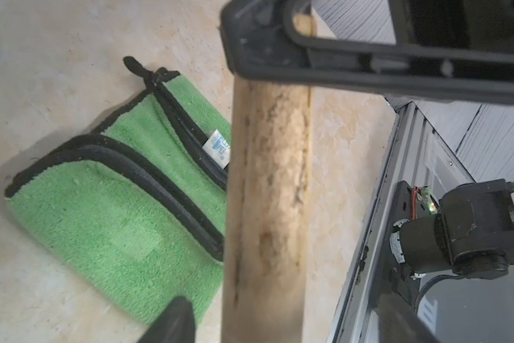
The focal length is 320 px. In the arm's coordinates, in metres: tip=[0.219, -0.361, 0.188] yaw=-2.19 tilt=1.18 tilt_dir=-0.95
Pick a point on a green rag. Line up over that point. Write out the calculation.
Green rag: pixel (85, 211)
Going straight down, the gripper lands at: (119, 334)
Offset right in the picture ≈ -0.043 m
Offset up in the picture ≈ 0.059 m
Picture right, in the arm's axes = (cos(yaw), sin(yaw)) = (cos(-2.19), sin(-2.19)) = (-0.580, -0.814)
Picture up, in the arm's axes = (-sin(yaw), cos(yaw)) = (0.814, -0.580)
Move = offset right · picture right + offset up · picture up = -0.043 · (-0.580, -0.814) + 0.059 · (0.814, -0.580) = (0.073, 0.001) m
Goal = tip + move = (0.219, -0.361) + (0.073, 0.001) = (0.292, -0.360) m
Distance to move = √(0.073² + 0.001²) = 0.073 m
Lined up before the move (within 0.02 m)? 0.073 ≥ 0.02, so no
